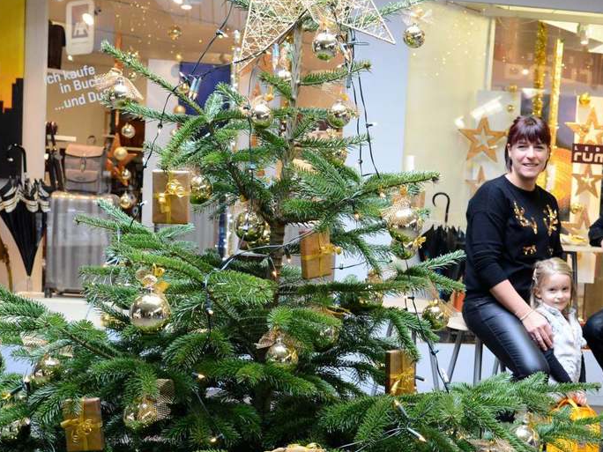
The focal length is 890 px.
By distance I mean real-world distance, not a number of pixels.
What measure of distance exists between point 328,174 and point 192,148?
1.17 feet

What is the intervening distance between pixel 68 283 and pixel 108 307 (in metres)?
4.20

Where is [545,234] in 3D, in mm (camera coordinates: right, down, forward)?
(1031, 37, 3739)

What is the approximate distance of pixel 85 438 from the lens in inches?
80.9

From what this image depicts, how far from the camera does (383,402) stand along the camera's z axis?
6.99 feet

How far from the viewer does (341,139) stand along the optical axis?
244 centimetres

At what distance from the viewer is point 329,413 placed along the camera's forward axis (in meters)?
2.15

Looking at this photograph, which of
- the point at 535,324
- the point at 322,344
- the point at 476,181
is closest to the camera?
the point at 322,344

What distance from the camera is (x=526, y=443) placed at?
87.4 inches

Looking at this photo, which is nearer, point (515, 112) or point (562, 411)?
point (562, 411)

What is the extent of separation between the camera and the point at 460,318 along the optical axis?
4126 mm

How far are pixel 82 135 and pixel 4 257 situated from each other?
3.52ft

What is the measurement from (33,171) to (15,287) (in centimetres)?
86

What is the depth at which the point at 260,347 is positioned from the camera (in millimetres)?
2037

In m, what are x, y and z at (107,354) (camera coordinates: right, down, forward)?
(-0.47, 0.31, 2.18)

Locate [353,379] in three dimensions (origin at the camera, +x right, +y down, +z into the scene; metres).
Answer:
(0.14, 0.43, 2.49)

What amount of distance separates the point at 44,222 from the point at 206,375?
4562 millimetres

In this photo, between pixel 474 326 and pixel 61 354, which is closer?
pixel 61 354

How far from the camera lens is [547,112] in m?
6.28

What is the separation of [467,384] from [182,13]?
4315 millimetres

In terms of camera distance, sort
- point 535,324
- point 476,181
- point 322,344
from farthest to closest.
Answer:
point 476,181 → point 535,324 → point 322,344

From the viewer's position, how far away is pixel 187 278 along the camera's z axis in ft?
7.16

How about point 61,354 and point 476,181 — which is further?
point 476,181
